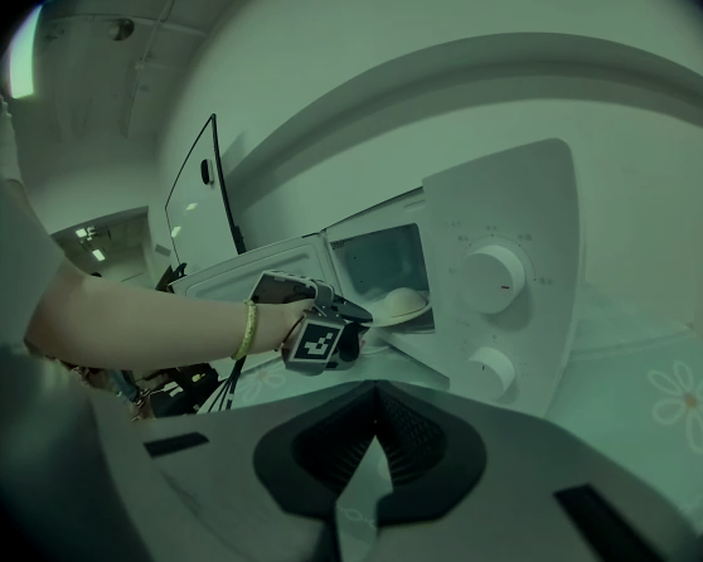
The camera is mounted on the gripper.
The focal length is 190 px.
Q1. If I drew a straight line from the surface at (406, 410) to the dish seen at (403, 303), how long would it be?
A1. 28.9 cm

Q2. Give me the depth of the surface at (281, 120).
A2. 61.5 cm

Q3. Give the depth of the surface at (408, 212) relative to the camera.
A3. 18.6 cm

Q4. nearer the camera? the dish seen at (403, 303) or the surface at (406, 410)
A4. the surface at (406, 410)

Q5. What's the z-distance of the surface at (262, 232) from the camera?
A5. 107.1 cm

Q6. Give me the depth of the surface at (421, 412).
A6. 6.5 cm

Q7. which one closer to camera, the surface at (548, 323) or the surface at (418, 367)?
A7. the surface at (548, 323)

